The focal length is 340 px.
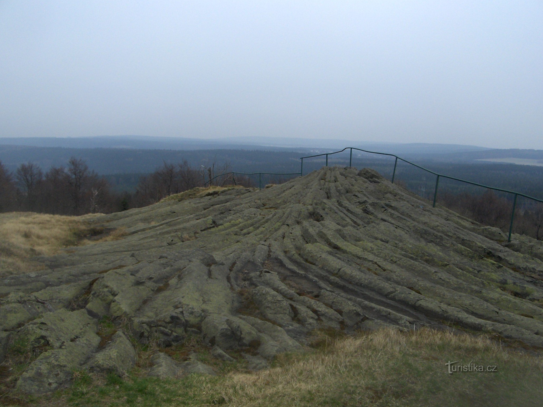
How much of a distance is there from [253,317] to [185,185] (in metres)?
64.4

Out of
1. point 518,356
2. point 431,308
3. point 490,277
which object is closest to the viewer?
point 518,356

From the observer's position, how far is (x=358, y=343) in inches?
285

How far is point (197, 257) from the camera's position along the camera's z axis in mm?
12302

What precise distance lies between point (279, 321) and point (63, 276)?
6800mm

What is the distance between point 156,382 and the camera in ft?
18.9

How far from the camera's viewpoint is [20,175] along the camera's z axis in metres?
78.8

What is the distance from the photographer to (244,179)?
65.2 metres

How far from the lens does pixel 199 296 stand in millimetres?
9150

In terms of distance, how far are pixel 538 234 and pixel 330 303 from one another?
5318 centimetres

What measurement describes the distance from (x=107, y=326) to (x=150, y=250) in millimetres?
6703

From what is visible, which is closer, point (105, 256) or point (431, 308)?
point (431, 308)

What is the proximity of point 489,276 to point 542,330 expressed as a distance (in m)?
3.11

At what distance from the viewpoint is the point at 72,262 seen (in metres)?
13.5

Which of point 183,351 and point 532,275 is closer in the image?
point 183,351

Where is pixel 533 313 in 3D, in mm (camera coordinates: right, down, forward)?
(6679, 2816, 8709)

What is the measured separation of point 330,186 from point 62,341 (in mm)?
16190

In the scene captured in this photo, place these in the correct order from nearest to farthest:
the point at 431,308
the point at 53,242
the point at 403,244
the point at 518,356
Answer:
the point at 518,356 < the point at 431,308 < the point at 403,244 < the point at 53,242

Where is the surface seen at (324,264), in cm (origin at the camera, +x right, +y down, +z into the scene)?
(184, 212, 1186)

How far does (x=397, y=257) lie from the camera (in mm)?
11701

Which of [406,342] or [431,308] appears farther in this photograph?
[431,308]

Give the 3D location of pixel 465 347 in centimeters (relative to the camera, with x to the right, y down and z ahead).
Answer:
(386, 288, 679)

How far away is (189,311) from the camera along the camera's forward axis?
823 centimetres
